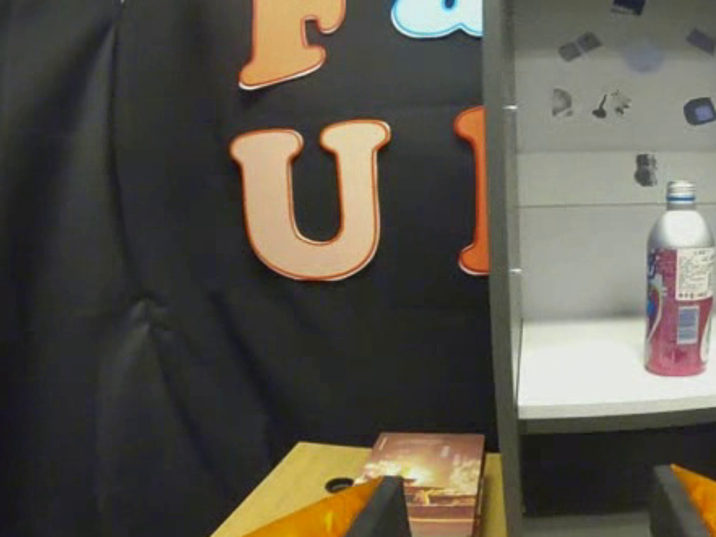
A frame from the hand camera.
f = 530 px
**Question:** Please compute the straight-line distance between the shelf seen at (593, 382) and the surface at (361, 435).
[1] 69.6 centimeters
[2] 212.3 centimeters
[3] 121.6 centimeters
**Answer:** 1

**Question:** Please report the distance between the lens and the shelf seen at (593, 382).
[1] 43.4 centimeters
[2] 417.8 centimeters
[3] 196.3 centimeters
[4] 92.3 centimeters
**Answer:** 1

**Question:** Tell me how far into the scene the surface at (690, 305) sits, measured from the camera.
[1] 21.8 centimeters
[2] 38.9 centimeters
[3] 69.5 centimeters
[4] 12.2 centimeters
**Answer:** 2

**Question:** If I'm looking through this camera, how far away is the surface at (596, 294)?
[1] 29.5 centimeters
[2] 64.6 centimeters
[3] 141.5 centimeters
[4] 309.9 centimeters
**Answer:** 2

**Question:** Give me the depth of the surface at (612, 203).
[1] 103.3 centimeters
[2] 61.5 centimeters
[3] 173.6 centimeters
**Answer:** 2

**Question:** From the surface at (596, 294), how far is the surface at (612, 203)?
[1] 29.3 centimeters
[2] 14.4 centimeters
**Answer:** 2

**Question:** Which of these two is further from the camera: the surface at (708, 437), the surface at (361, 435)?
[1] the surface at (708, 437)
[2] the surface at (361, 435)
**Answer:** 2

